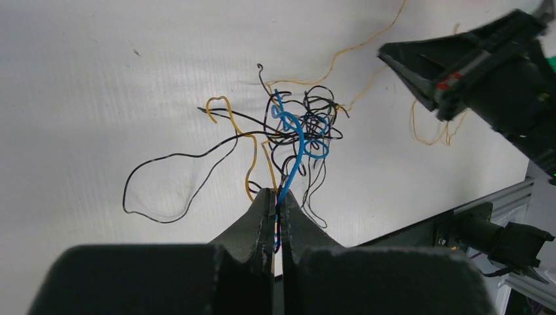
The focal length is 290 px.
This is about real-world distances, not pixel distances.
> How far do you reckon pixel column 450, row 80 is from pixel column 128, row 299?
Straight line: 0.295 m.
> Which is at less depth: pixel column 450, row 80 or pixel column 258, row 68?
Pixel column 450, row 80, by the look of it.
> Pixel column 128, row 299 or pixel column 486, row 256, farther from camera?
Pixel column 486, row 256 is deeper.
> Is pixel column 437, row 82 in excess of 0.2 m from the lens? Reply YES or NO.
YES
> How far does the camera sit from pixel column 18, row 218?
I'd estimate 0.232 m.
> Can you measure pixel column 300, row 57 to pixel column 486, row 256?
Straight line: 0.584 m.
